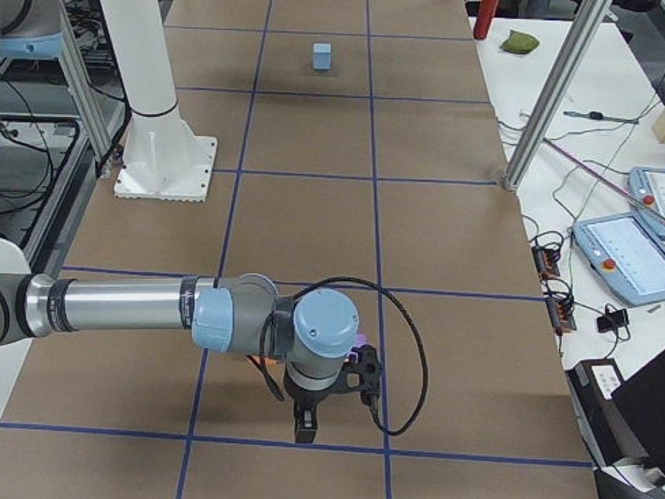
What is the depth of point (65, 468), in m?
0.983
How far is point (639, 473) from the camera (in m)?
1.074
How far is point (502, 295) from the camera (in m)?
1.225
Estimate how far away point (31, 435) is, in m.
1.024
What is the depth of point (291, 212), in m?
1.385
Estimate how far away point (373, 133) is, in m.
1.581
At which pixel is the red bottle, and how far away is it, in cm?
(490, 0), 196.7 cm
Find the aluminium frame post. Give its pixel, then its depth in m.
(565, 84), 1.149 m
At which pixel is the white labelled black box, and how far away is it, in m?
(593, 385), 1.134 m
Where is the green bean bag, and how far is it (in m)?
(518, 42), 2.036 m
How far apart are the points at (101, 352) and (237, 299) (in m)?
0.658
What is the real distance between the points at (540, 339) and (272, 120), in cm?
103.1
